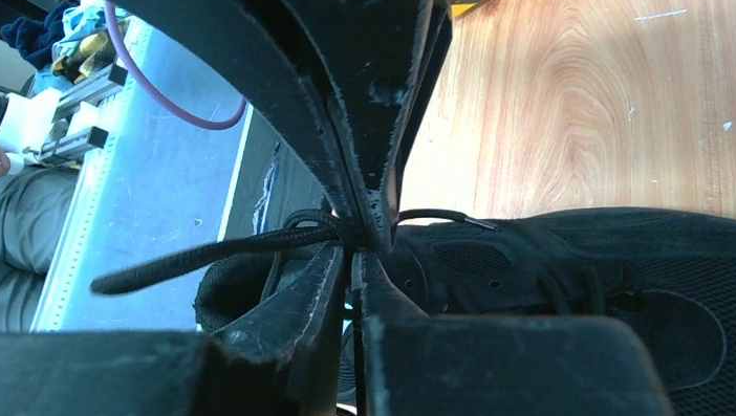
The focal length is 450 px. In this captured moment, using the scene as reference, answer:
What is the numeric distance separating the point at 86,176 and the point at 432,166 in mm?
645

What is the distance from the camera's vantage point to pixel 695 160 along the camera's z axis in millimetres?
202

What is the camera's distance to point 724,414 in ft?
0.402

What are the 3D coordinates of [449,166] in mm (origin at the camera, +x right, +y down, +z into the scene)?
(52, -27, 285)

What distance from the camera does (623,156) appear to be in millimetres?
222

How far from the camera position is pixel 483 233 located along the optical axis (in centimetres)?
18.4

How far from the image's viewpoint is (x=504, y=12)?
0.959 feet

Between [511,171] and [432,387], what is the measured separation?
241mm

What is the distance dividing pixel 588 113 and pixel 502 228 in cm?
10.3

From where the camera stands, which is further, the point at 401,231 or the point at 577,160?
the point at 577,160

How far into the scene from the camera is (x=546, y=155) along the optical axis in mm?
247

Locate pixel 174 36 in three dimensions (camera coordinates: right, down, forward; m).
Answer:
(-0.033, -0.029, 0.075)

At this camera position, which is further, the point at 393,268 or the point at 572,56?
the point at 572,56

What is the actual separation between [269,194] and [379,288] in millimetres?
301

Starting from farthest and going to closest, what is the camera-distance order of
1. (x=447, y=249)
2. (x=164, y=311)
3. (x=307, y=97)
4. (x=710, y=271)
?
(x=164, y=311)
(x=447, y=249)
(x=710, y=271)
(x=307, y=97)

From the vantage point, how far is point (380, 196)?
12.4 cm

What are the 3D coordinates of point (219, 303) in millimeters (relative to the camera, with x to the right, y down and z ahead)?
(-69, 45, 211)

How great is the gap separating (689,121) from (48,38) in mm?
1266

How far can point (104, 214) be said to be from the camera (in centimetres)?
62.0

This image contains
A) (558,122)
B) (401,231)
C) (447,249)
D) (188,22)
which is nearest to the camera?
(188,22)

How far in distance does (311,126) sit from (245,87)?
0.018m

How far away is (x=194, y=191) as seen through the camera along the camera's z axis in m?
0.476

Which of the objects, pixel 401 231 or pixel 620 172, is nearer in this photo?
pixel 401 231
